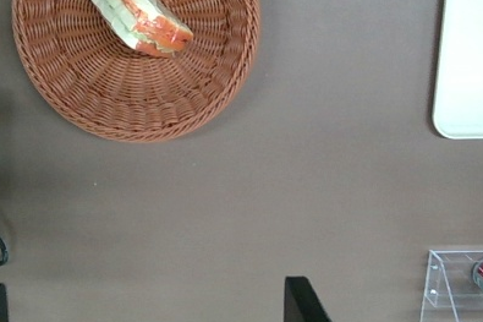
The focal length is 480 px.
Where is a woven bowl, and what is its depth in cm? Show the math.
Pixel: (215, 83)
Edge pixels: (11, 15), (258, 15)
Size in pixels = 258 − 11 = 247 px
True size ≈ 29.2 cm
Distance from the camera = focal length × true size ÷ size in pixels = 480 × 29.2 ÷ 247 = 56.7 cm
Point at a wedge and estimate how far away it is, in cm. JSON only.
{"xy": [133, 3], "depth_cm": 50.0}
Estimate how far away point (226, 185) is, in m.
0.669
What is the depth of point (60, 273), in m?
0.688
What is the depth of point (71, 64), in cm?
60.7
